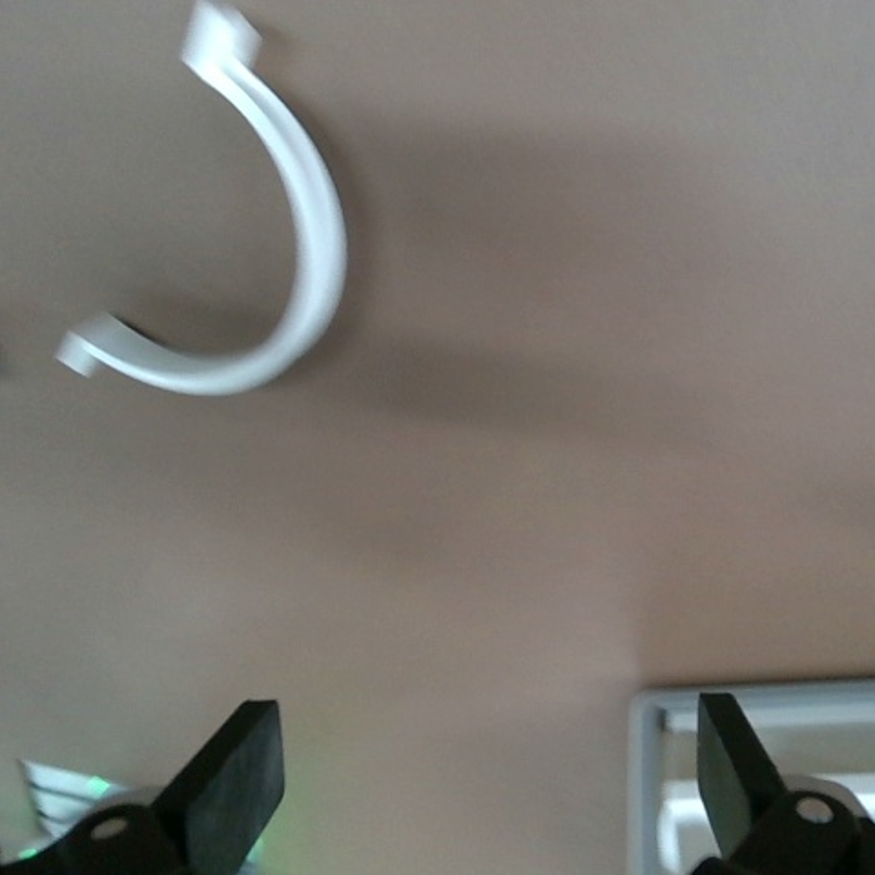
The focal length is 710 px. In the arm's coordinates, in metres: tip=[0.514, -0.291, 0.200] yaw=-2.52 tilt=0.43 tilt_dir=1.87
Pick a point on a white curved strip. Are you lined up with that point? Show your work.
White curved strip: pixel (223, 44)
Going straight down, the gripper lands at: (576, 371)
Gap right in the image ≈ -0.145 m
Gap up in the image ≈ 0.143 m
Image right, in the arm's axes = (cos(yaw), sin(yaw)) = (cos(-2.52), sin(-2.52)) = (-0.813, -0.582)
Image up, in the arm's axes = (-sin(yaw), cos(yaw)) = (0.582, -0.813)
Move = gap right × image right + gap up × image up = -0.145 × (-0.813, -0.582) + 0.143 × (0.582, -0.813) = (0.201, -0.032) m
Goal = tip + move = (0.514, -0.291) + (0.201, -0.032) = (0.715, -0.323) m
Length of the move = √(0.201² + (-0.032)²) = 0.204 m
Lined up (within 0.02 m)? 0.204 ≥ 0.02, so no
